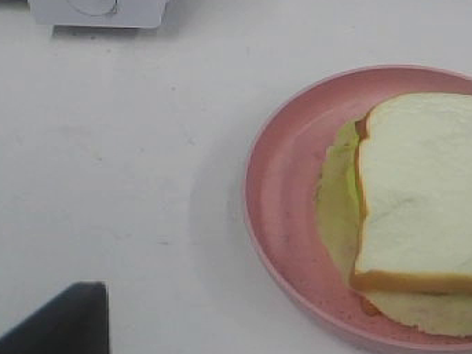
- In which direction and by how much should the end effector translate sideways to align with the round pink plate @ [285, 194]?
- 0.4 inches left
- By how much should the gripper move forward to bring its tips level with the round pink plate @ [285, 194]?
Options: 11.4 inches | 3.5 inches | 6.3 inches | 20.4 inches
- 11.4 inches
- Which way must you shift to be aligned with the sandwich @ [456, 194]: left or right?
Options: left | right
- right
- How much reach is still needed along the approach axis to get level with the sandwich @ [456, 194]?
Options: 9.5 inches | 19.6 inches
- 9.5 inches
